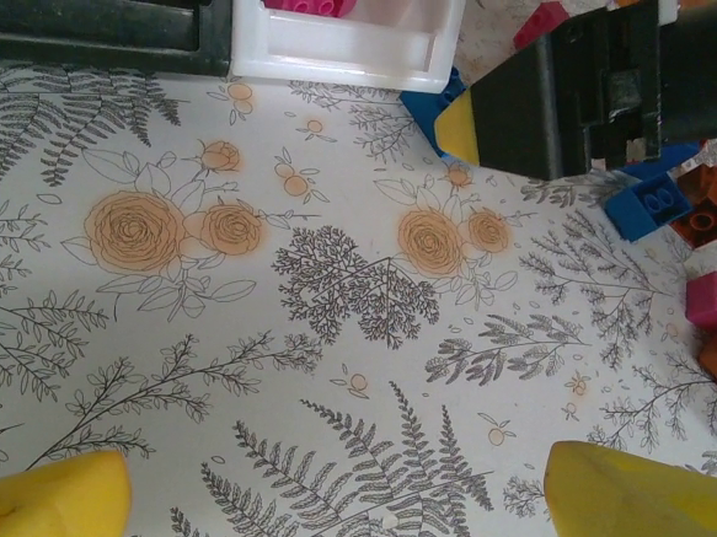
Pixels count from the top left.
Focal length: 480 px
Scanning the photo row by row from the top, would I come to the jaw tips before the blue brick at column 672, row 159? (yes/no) no
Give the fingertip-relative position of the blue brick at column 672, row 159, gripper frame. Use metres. right: 0.235m, then up: 0.014m, then forward: 0.267m
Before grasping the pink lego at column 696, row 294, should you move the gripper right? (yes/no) yes
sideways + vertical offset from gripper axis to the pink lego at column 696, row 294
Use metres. right: 0.238m, then down: 0.062m
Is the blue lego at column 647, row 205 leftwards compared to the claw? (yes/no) no
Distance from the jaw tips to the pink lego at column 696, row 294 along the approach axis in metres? about 0.210m
